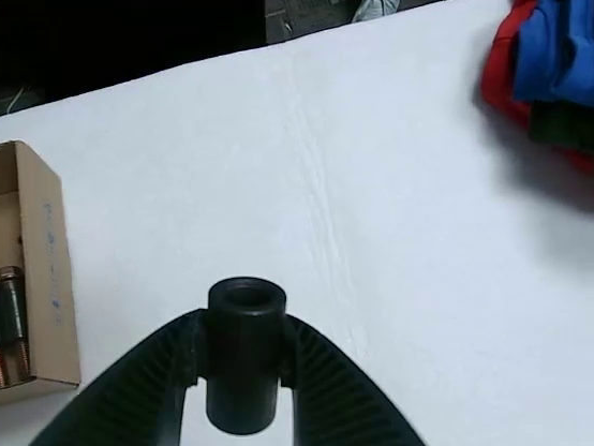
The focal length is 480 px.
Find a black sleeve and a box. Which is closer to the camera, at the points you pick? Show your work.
Black sleeve: at (243, 360), depth ≈ 12.3 cm
Box: at (46, 268), depth ≈ 29.6 cm
Compare the depths: 12.3 < 29.6
Closer: black sleeve
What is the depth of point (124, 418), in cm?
9.1
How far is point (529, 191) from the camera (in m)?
0.315
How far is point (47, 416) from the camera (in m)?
0.302
